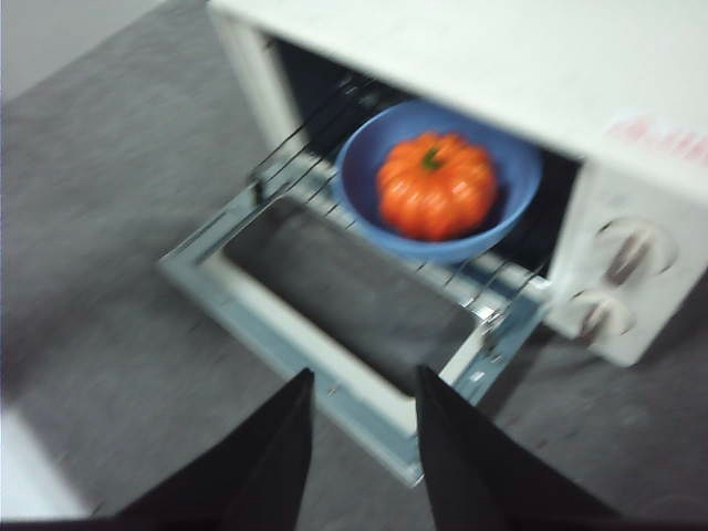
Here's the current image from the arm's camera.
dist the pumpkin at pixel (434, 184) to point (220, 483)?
27.6 centimetres
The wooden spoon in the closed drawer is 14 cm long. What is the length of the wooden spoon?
14 cm
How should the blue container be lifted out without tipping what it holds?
Grip its rim and keep it level
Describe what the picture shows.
A gripper points toward a white toy oven with its door open and two knobs on the front, and inside on a wire rack is a blue bowl holding an orange toy pumpkin.
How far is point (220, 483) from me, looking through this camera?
7.4 centimetres
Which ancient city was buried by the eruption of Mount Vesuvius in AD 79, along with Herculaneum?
Pompeii
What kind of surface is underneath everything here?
A plain dark grey surface
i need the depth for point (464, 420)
9.2 centimetres
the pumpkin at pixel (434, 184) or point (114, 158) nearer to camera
the pumpkin at pixel (434, 184)
